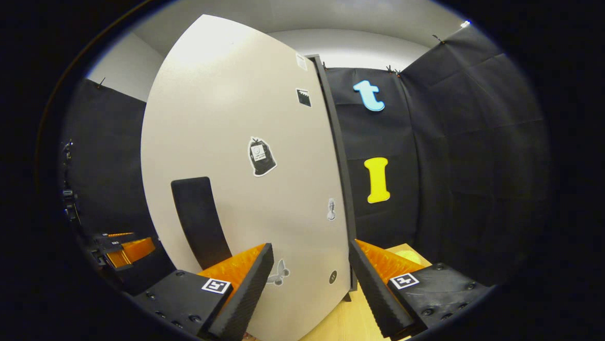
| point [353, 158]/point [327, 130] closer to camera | Point [327, 130]. |
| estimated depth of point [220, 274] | 3.1 in. |
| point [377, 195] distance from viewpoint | 35.6 in. |
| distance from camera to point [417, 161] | 34.1 in. |
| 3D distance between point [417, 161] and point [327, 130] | 33.1 in. |
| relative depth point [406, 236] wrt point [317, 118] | 22.1 in. |
